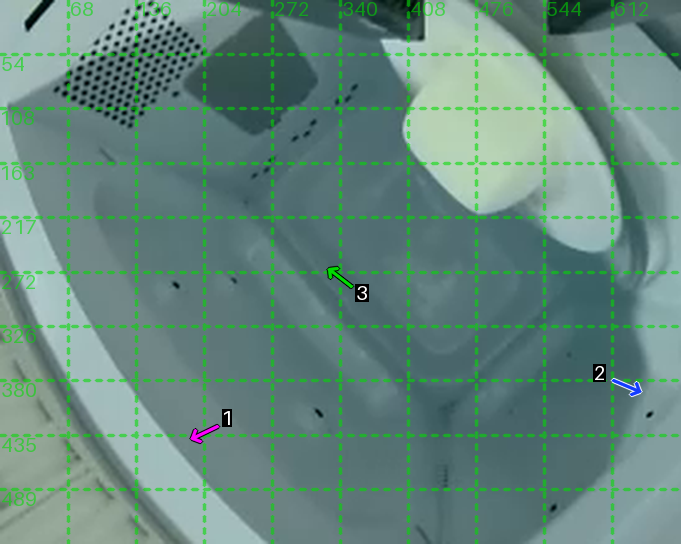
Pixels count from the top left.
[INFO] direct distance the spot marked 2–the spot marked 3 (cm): 28.4
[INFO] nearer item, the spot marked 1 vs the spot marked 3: spot marked 1
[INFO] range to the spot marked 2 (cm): 14.4
